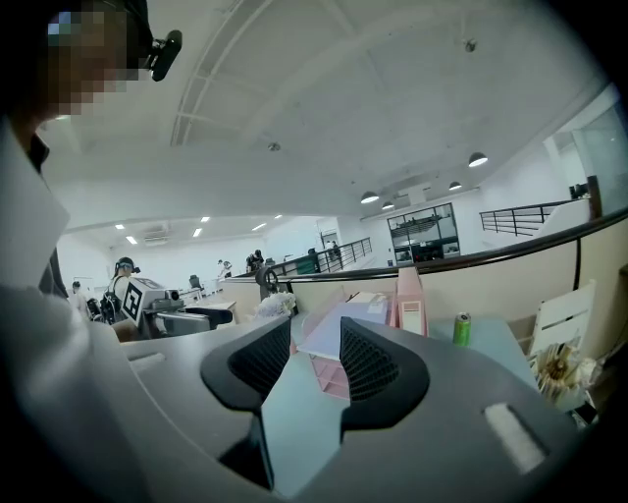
(1) Depth reading at the spot at <251, 345>, in cm?
Solution: The camera is separated from the spot at <251, 345> by 6 cm.
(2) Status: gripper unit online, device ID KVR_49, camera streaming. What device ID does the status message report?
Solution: KVR_49
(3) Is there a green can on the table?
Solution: Yes, there is.
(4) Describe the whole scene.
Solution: A gripper with two black, ribbed fingers points towards a pale blue-green table holding a pink organizer, folders and a green can. A person wearing a head-mounted device is close by on the left, and other people and equipment are further back. The room is large and white, with dark railings and hanging lamps.
(5) What distance is there between the spot at <217, 266> and the organizer at <406, 300>, in cm?
Solution: A straight line from the spot at <217, 266> to the organizer at <406, 300> would be 678 cm long.
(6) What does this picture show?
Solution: It shows a wide-angle view past a black-fingered gripper to a table with pink desk organizers in a large white indoor space.
